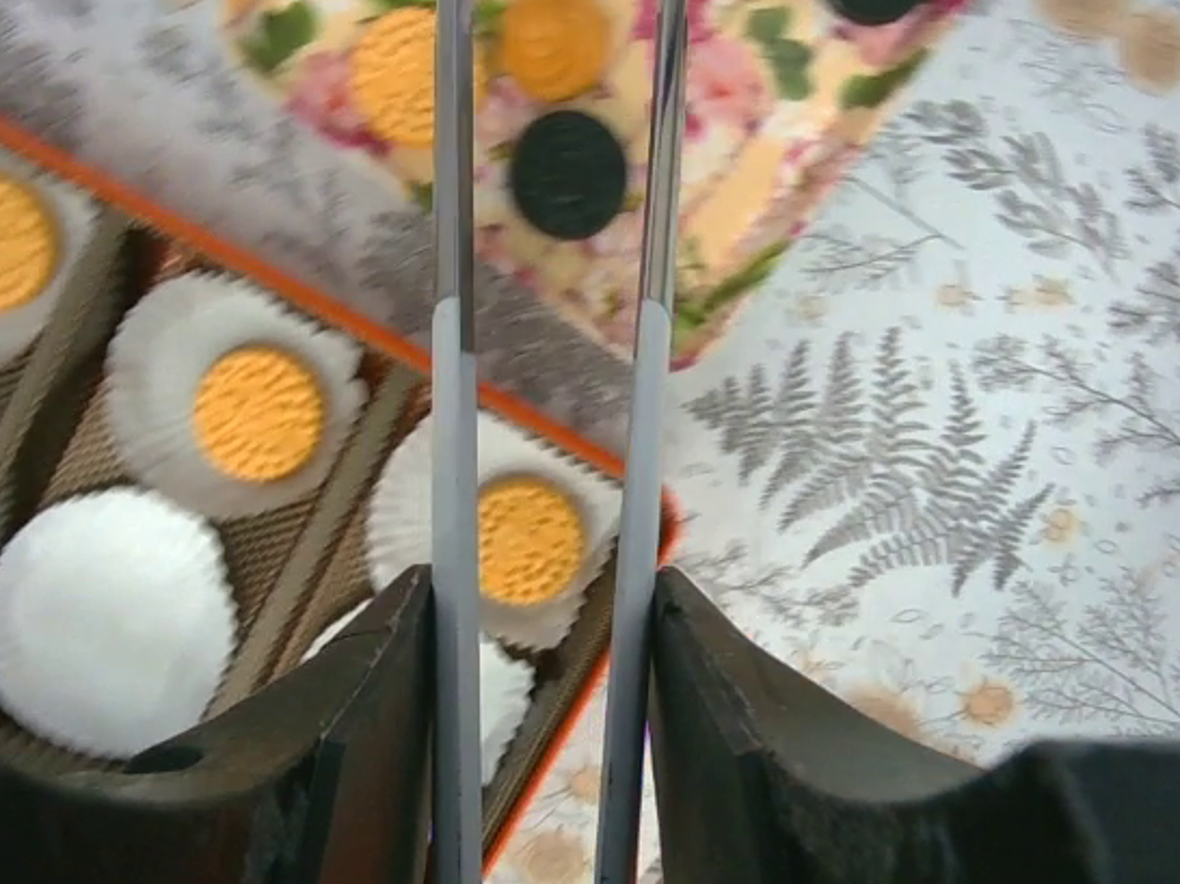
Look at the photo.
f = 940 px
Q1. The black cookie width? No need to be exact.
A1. Around 0.04m

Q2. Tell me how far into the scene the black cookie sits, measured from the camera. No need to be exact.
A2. Around 0.34m

